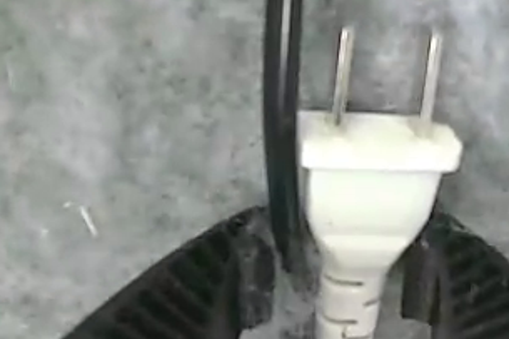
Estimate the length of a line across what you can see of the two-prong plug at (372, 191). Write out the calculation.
Physical size ≈ 1.8 cm
Opposite edges: (304, 191), (436, 191)
Size in the image = 436 - 304 = 132 px
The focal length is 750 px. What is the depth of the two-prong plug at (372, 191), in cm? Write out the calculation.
Depth = focal length * physical size / size in the image = 750 * 1.8 / 132 = 10.2 cm
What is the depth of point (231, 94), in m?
0.110
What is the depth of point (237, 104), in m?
0.110
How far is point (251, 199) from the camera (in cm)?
11.6
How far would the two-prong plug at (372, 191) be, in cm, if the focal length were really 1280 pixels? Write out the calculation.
Depth = focal length * physical size / size in the image = 1280 * 1.8 / 132 = 17.5 cm
